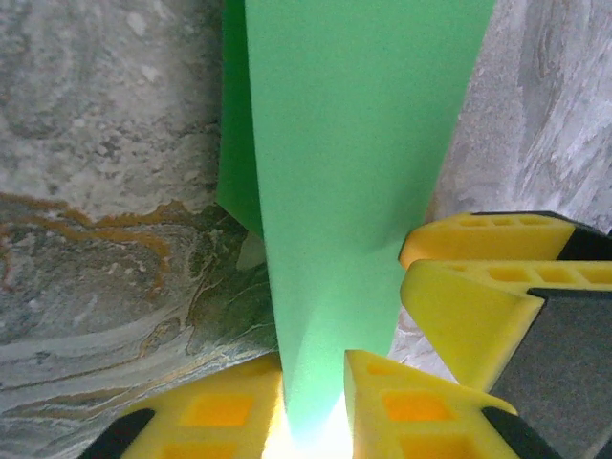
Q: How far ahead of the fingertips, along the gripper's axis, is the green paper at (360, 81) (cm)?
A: 2.9 centimeters
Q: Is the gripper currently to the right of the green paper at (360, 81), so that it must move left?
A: No
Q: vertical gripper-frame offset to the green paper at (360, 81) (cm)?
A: Up 6.5 centimeters
